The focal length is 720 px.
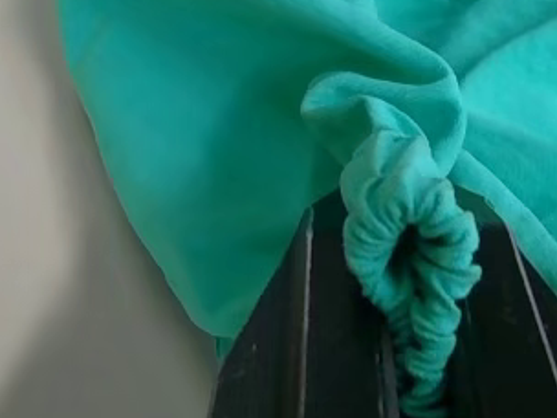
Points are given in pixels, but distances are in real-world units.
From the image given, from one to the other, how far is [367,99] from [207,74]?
0.038 meters

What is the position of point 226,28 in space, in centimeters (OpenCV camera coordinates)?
(-0.8, -2.9, 11.5)

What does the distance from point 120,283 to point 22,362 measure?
1.7 cm

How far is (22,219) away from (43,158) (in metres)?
0.010

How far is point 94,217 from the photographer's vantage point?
0.388 ft

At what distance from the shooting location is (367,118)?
0.087 m

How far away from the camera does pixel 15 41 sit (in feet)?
0.414

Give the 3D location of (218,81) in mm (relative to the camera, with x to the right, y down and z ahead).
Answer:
(-9, -20, 116)

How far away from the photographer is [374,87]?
0.091 metres

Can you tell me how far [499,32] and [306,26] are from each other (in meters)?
0.046

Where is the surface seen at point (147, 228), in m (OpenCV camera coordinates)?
(-0.020, 0.003, 0.116)

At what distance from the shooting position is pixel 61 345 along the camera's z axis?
0.110 meters

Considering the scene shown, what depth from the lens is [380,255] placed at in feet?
0.224

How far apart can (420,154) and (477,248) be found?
1.1cm

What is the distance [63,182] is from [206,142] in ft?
0.078

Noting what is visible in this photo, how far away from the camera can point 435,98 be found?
87 mm

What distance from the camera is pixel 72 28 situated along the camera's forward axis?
12.4 centimetres

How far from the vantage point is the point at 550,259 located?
9.2cm
